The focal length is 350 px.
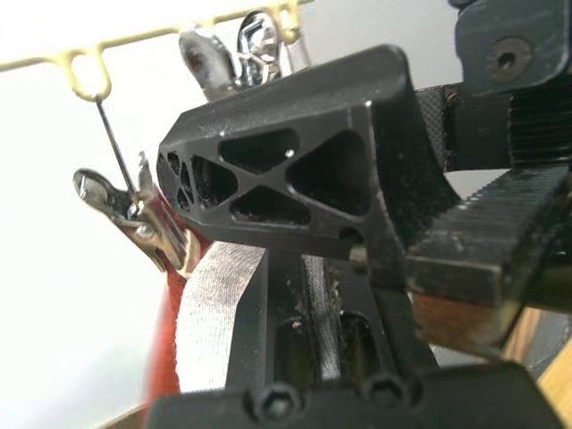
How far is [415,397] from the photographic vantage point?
0.157 ft

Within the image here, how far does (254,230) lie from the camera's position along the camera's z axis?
0.225 ft

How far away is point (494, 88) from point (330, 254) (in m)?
0.06

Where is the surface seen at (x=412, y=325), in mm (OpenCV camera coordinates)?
(24, 20, 65)

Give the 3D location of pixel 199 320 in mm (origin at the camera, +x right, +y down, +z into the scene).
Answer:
(-23, 27, 92)

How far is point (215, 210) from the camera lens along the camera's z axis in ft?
0.23

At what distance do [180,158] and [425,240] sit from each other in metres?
0.05

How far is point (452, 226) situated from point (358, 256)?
1.7 cm

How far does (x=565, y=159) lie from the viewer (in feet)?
0.27

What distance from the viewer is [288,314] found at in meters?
0.07

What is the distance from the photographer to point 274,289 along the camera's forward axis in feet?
0.23

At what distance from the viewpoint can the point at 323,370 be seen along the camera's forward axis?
0.07m

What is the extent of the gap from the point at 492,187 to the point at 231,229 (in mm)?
56

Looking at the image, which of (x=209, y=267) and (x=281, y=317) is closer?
(x=281, y=317)

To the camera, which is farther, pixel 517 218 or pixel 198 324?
pixel 198 324

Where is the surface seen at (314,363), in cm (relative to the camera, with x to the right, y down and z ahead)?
(0.5, 2.7, 6.5)

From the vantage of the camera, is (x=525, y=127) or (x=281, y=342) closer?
(x=281, y=342)

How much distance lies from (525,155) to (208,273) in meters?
0.09

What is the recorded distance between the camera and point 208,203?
73 millimetres

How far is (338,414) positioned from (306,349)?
1.7 centimetres

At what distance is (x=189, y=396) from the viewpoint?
5.2 cm
